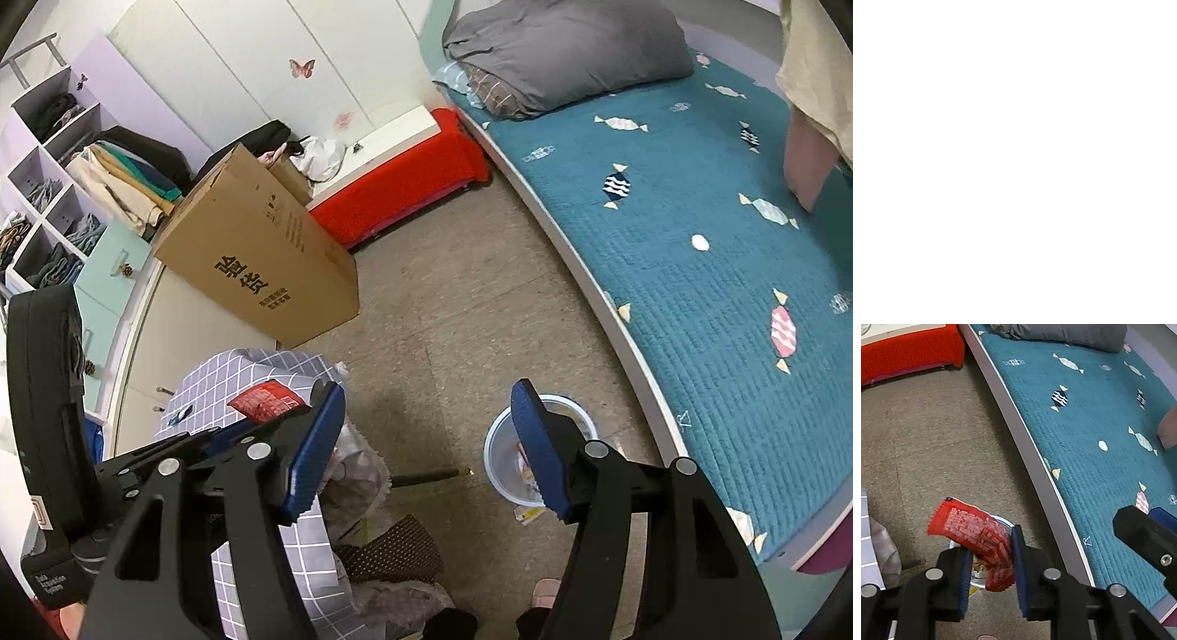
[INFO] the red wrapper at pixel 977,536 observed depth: 9.9 cm
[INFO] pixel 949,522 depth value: 9.8 cm
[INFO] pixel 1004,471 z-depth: 108.9 cm
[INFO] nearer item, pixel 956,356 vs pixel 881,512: Pixel 881,512
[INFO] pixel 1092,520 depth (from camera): 60.6 cm
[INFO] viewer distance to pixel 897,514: 87.2 cm
